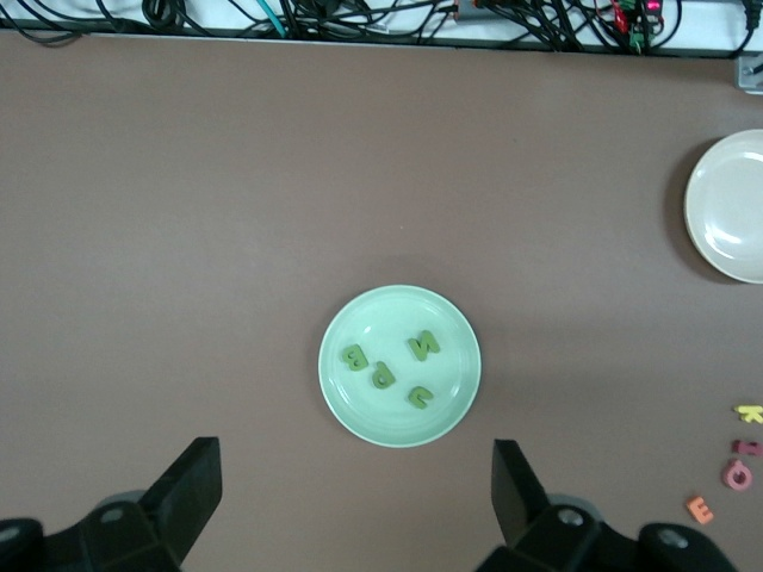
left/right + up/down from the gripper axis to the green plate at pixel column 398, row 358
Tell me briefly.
It's 2.7 cm right and 6.1 cm down.
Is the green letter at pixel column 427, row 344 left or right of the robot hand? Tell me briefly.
My answer: right.
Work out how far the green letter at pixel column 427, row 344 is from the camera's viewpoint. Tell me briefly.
58.9 cm.
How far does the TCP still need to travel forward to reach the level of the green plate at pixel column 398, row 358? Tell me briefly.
Something like 42.3 cm.
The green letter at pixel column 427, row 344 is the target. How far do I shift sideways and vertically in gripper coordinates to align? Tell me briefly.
Move the gripper 6.3 cm right and 4.4 cm down.
